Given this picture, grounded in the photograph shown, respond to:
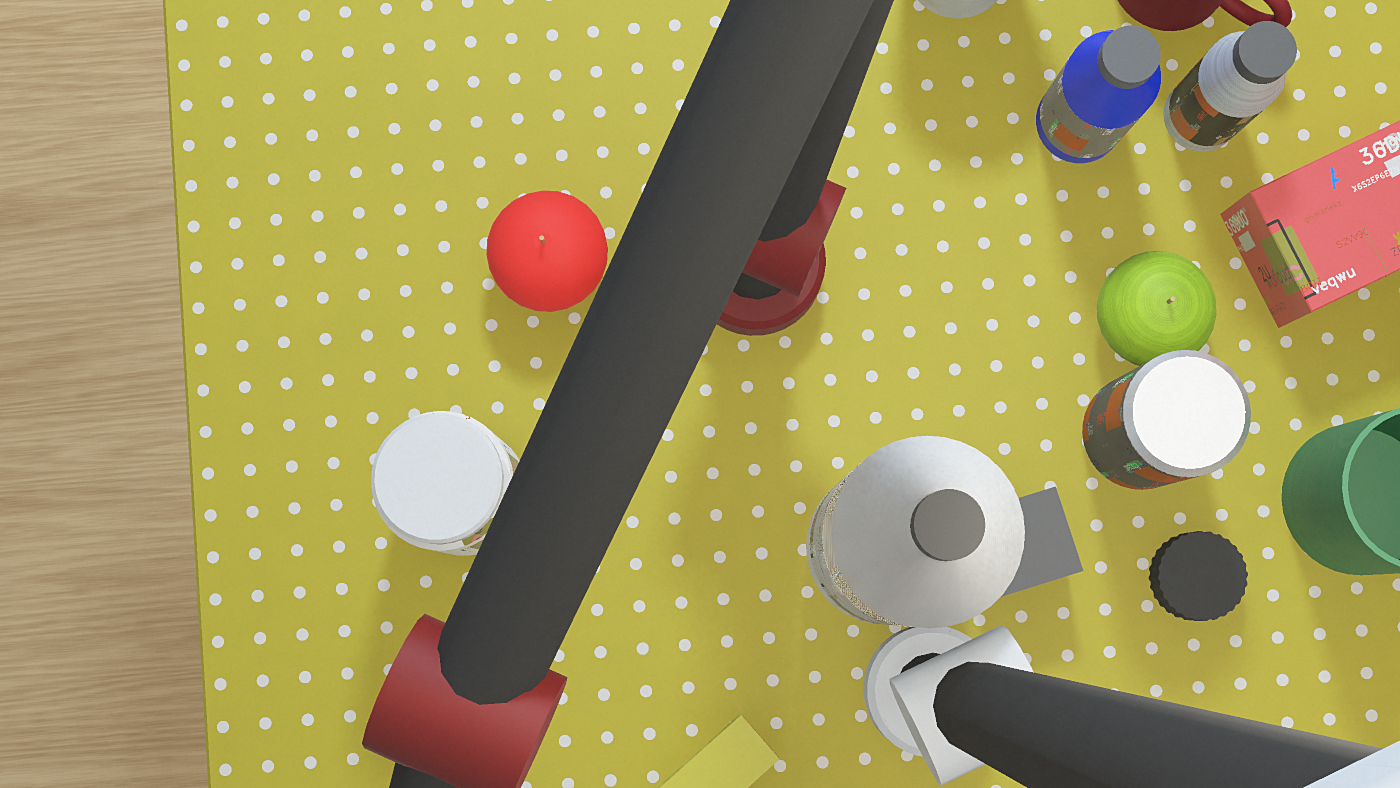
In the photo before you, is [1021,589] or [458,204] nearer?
[1021,589]

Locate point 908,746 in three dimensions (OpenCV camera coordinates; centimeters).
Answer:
(11.4, 19.3, 111.7)

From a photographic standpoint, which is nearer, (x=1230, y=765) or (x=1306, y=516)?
(x=1230, y=765)

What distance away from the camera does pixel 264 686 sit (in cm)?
115.4

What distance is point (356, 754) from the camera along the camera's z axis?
1151 millimetres

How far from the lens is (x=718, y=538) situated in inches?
45.80

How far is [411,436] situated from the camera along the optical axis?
1036 millimetres

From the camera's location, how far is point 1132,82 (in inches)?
41.08

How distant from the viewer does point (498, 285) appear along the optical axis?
3.745 feet

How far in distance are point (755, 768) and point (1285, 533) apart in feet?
1.088

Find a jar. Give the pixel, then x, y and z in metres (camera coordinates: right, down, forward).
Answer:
[441, 481], at (-0.131, 0.044, 1.034)

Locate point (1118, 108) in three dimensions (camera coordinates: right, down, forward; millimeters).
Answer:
(221, -151, 1075)

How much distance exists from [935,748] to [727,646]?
0.789ft

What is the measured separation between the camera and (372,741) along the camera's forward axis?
2.717 feet

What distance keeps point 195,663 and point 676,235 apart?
1167mm

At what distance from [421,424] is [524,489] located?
258 mm

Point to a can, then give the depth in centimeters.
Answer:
(1167, 421), 104.8 centimeters

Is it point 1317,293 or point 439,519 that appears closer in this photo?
point 439,519

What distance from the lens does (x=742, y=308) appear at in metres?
1.142
